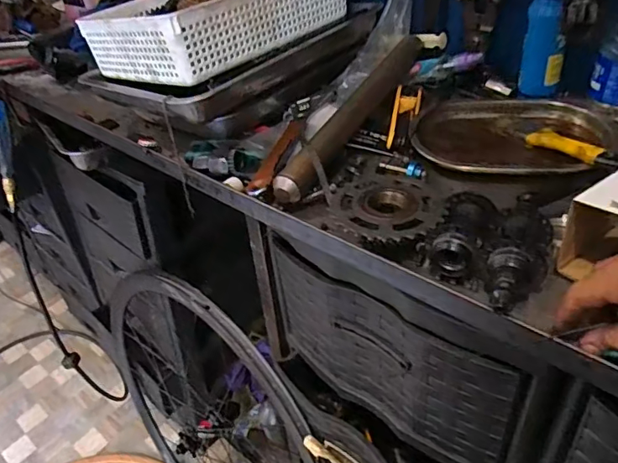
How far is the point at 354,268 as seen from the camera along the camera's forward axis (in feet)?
1.59

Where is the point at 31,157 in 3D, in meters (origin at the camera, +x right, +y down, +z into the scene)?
(-0.590, -0.158, 1.057)

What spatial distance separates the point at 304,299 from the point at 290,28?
1.179 ft

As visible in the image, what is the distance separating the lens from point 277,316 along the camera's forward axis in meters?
0.71

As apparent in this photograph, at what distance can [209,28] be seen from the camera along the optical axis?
1.929ft

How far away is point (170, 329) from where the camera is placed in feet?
3.44

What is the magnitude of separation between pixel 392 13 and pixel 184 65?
13.07 inches

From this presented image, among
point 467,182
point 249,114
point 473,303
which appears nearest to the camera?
point 473,303

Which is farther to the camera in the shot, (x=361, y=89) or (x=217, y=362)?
(x=217, y=362)

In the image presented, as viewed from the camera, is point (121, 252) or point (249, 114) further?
point (121, 252)

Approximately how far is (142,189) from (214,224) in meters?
0.21

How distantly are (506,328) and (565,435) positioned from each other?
0.477ft

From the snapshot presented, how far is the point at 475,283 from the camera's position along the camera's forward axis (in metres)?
0.44

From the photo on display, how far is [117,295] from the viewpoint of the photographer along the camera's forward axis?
3.321ft

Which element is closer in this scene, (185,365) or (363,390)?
(363,390)

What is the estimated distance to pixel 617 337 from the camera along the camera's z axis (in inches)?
13.72

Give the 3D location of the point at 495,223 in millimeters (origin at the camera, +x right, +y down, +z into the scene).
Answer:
(167, -7, 469)

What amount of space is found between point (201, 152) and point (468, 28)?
40.8 centimetres

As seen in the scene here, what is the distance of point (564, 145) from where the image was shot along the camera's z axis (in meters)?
0.57

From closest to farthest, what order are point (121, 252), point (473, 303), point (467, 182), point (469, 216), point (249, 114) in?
point (473, 303) → point (469, 216) → point (467, 182) → point (249, 114) → point (121, 252)

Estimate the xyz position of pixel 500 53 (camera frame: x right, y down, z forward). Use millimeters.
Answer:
(258, -241, 698)

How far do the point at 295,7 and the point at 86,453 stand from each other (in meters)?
1.17

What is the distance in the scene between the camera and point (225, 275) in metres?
1.05
